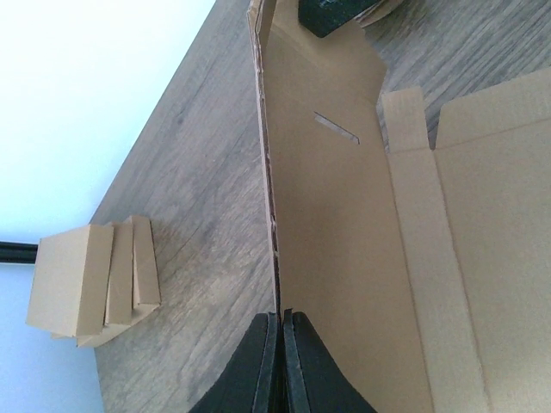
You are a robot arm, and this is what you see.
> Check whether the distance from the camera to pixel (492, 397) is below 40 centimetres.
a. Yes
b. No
a
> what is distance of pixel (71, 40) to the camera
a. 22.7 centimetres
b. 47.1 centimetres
b
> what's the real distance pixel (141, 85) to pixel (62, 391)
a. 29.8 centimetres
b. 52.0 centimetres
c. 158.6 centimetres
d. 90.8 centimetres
b
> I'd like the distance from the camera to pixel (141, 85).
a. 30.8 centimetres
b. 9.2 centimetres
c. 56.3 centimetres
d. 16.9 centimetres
c
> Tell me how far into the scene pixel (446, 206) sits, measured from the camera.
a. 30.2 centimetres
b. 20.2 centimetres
b
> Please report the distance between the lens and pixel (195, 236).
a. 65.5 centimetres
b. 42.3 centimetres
b
